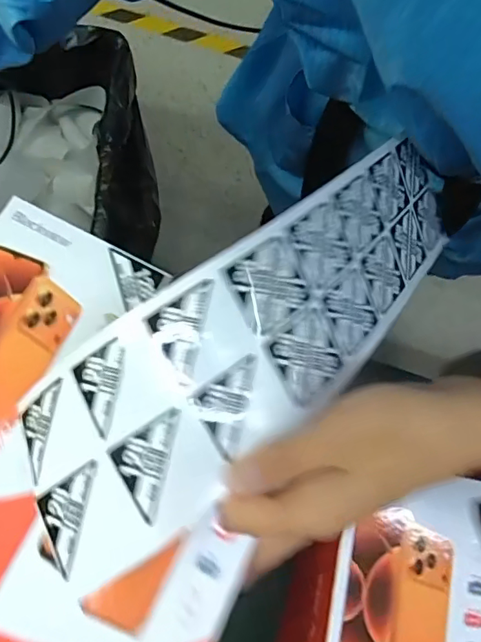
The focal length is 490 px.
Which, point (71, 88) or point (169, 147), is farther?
point (169, 147)

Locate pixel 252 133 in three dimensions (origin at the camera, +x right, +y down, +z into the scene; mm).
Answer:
(15, -232, 585)

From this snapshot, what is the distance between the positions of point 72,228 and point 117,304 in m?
0.045

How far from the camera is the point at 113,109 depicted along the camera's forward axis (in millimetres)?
569

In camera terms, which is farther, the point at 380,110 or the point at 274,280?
the point at 380,110

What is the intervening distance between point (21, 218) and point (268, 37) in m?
0.376

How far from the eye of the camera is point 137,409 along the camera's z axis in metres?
0.204

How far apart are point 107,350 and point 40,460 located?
54 mm

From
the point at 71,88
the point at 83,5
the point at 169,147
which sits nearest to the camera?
the point at 83,5

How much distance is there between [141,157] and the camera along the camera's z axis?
24.80 inches

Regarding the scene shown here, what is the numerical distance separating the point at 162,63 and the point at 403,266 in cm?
110.0

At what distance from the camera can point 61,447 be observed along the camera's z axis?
0.688ft

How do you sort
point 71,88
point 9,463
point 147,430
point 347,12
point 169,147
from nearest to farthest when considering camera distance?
point 147,430, point 9,463, point 347,12, point 71,88, point 169,147

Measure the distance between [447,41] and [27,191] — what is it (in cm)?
58.9

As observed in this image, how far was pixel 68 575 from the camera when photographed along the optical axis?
0.202 m

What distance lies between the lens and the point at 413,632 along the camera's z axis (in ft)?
0.937

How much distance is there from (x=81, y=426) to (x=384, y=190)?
19.8 cm

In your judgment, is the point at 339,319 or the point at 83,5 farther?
the point at 83,5

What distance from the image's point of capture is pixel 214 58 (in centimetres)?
120.9

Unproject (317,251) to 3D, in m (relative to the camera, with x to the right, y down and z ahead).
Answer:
(0.036, -0.033, 0.232)

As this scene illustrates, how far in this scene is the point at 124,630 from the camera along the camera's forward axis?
224 mm

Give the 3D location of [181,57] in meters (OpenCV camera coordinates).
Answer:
(-0.151, -0.669, 1.178)

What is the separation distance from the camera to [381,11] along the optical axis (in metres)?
0.198
